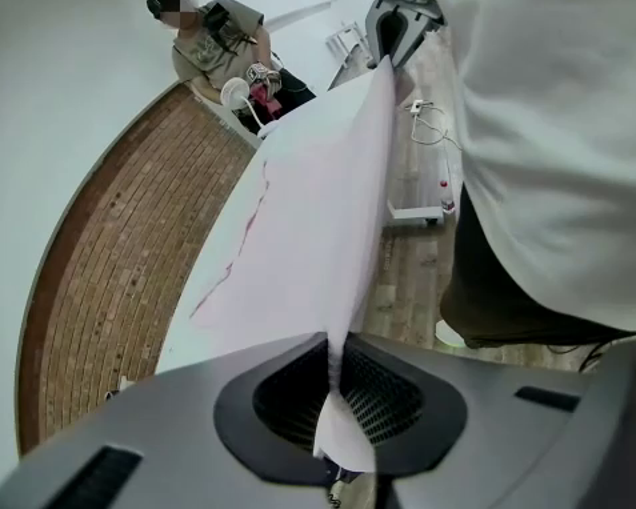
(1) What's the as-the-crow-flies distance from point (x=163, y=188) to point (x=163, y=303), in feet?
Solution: approx. 2.7 ft
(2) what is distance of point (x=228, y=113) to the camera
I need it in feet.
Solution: approx. 4.8 ft
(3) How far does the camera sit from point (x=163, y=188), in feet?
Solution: approx. 4.0 ft
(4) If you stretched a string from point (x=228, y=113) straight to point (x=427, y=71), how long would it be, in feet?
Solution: approx. 7.3 ft
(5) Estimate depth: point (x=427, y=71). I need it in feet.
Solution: approx. 5.1 ft
